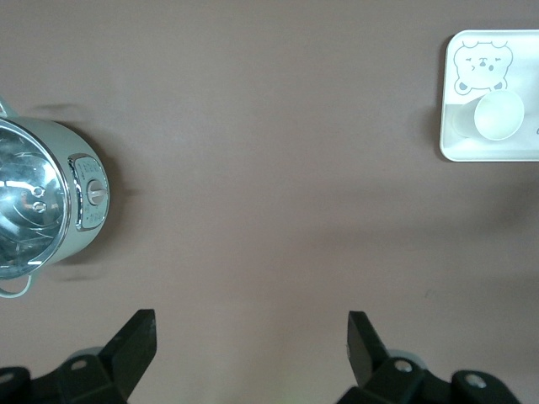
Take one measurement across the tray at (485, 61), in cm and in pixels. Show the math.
True size: about 22.3 cm
Opposite edges: (489, 30), (489, 161)
Size in pixels = 161 - 30 = 131 px
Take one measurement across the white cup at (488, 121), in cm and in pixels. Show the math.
True size: about 7.3 cm
Opposite edges: (488, 93), (488, 139)
Size in pixels = 139 - 93 = 46 px
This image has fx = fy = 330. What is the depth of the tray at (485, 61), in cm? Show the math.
Distance = focal length * true size / size in pixels = 330 * 22.3 / 131 = 56.2 cm
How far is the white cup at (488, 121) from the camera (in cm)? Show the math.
Distance = focal length * true size / size in pixels = 330 * 7.3 / 46 = 52.4 cm
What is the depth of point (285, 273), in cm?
62.4
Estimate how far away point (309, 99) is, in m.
0.575
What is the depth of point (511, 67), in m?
0.567
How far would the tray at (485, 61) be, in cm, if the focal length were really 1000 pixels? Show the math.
Distance = focal length * true size / size in pixels = 1000 * 22.3 / 131 = 170.2 cm
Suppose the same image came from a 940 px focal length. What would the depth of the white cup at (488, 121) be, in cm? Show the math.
Distance = focal length * true size / size in pixels = 940 * 7.3 / 46 = 149.2 cm
